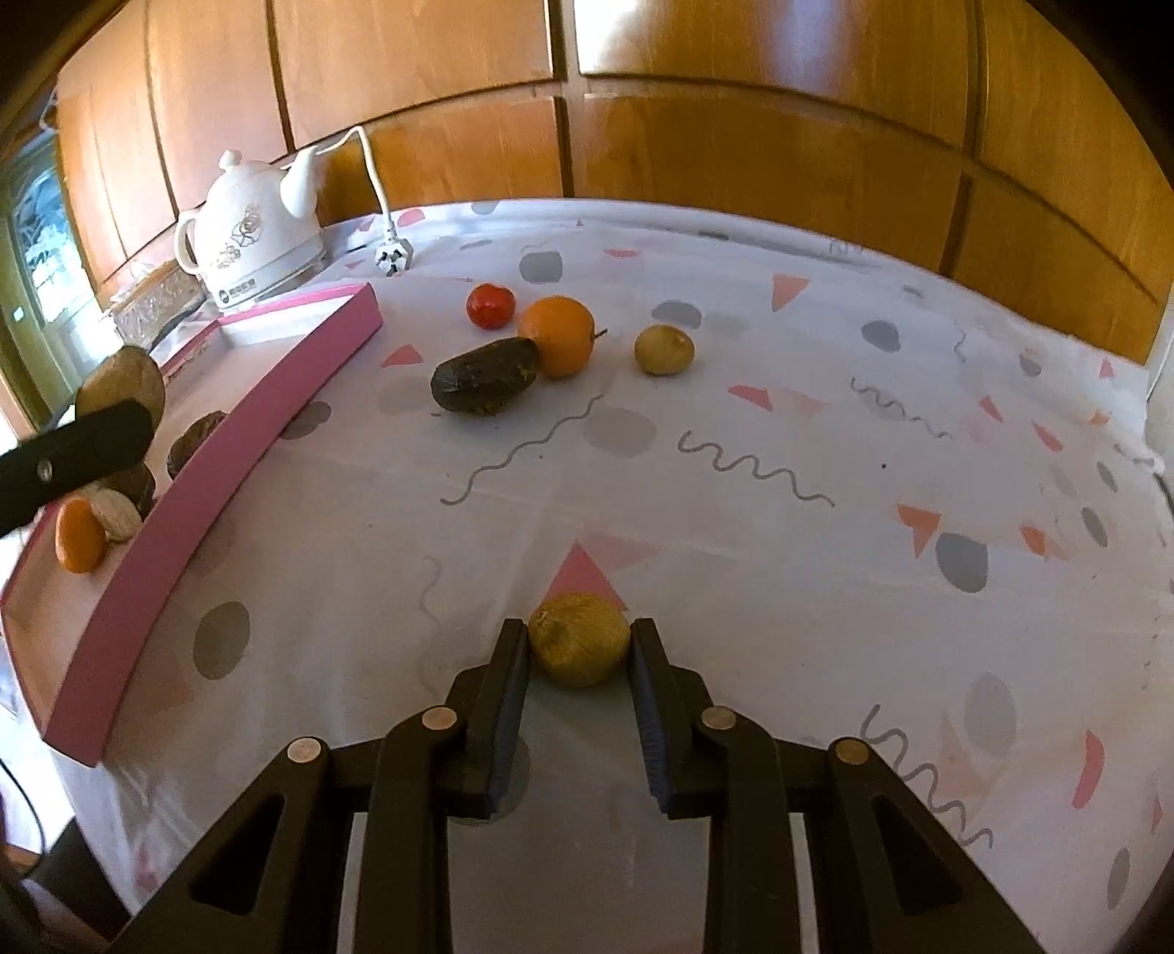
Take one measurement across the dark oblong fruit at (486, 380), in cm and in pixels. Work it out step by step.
True span ≈ 4.5 cm
Edge pixels: (436, 401), (538, 360)
Apparent span = √((538 − 436)² + (401 − 360)²) = 110 px
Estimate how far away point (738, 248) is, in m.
0.311
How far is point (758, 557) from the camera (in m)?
0.140
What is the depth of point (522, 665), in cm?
10.4
